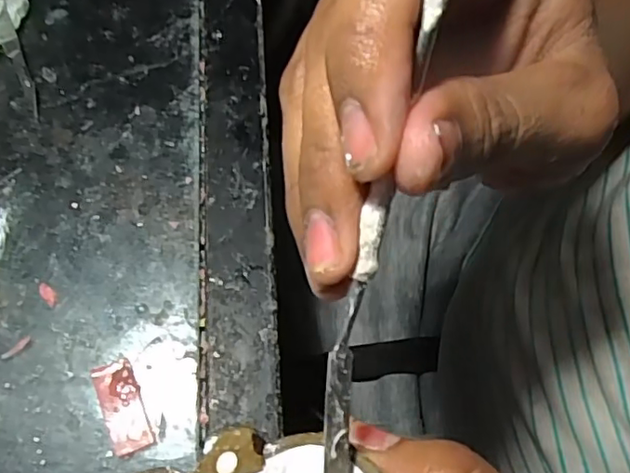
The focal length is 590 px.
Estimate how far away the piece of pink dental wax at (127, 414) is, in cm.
25.2
